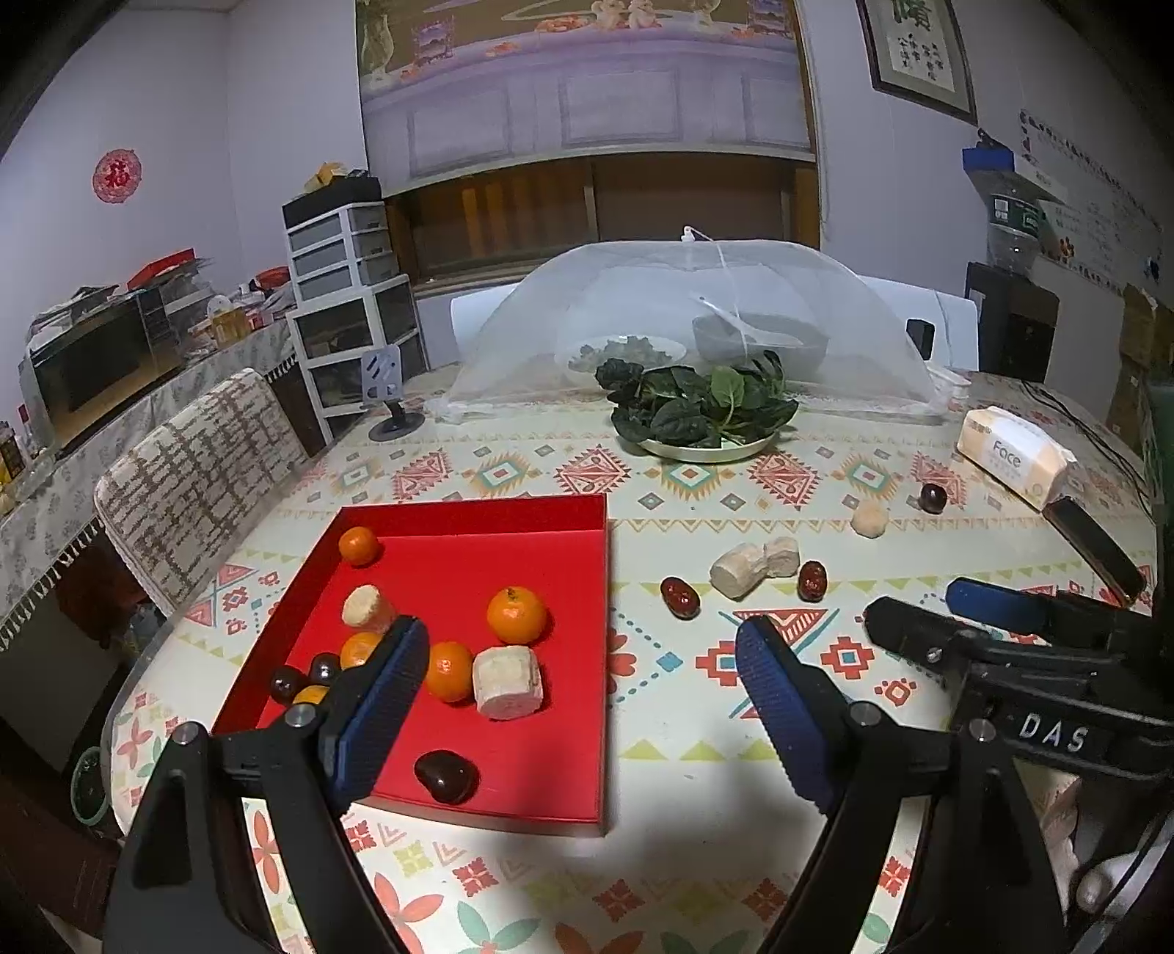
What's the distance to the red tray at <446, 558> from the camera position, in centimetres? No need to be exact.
The depth is 34 cm.

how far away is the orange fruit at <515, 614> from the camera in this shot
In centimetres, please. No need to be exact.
Close to 26 cm.

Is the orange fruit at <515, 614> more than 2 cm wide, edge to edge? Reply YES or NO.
YES.

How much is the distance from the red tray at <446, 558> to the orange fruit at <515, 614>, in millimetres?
113 mm

